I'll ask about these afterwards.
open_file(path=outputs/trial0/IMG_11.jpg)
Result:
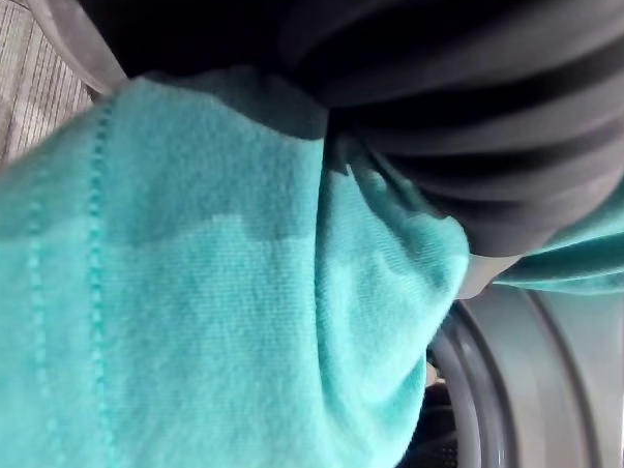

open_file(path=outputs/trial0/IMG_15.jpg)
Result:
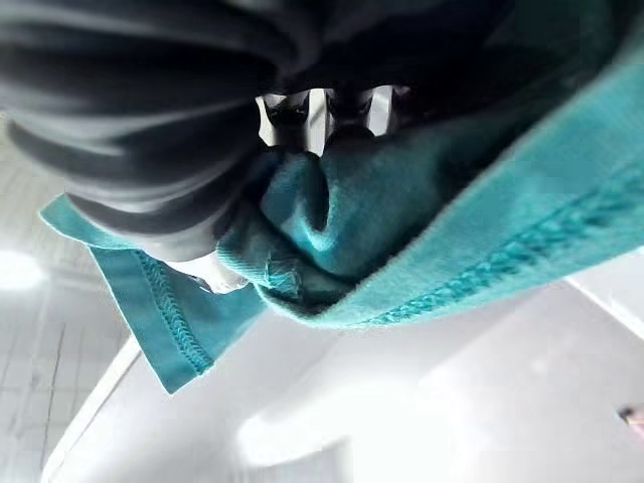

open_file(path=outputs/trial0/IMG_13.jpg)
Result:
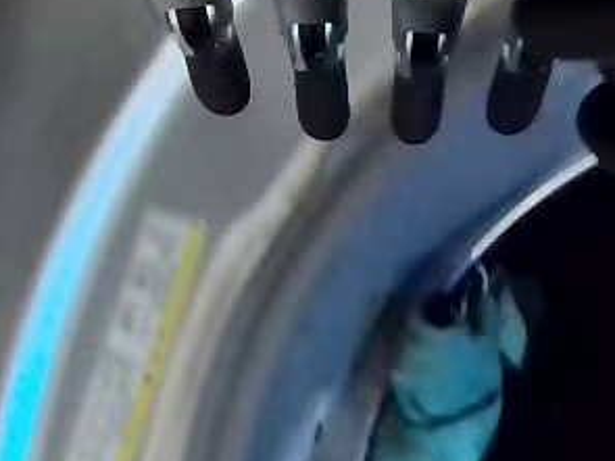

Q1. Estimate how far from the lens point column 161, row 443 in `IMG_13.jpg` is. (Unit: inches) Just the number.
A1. 8.6

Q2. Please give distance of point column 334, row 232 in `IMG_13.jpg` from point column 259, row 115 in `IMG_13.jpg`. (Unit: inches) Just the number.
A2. 2.1

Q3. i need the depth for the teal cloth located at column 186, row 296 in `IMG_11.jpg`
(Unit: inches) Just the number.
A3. 2.0

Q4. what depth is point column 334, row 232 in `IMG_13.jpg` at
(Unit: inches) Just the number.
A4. 7.7

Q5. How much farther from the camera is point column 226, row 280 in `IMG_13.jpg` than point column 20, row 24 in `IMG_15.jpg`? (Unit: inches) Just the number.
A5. 7.2

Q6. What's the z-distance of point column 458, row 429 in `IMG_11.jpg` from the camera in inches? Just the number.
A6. 9.4

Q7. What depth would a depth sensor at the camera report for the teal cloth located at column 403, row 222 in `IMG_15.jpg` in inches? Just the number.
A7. 2.5

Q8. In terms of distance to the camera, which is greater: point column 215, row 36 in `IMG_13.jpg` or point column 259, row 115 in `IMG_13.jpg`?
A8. point column 259, row 115 in `IMG_13.jpg`

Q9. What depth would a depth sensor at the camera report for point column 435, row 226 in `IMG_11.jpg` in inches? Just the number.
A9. 2.8

